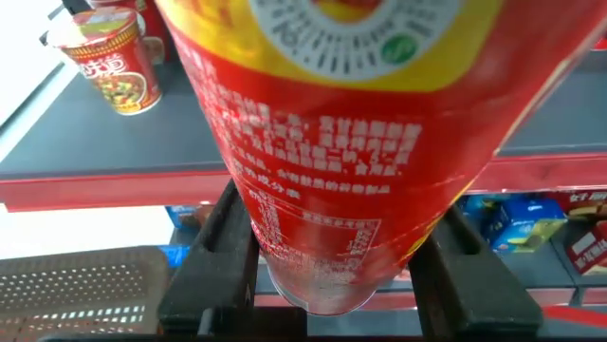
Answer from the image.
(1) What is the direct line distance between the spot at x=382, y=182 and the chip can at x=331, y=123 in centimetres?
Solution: 1.4cm.
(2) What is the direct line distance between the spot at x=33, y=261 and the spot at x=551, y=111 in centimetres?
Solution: 56.7cm.
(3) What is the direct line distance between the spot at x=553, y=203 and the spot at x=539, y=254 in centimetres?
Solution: 13.2cm.
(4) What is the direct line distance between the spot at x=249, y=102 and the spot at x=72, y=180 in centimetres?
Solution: 36.4cm.
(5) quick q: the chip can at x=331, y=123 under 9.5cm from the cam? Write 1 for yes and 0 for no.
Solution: 1
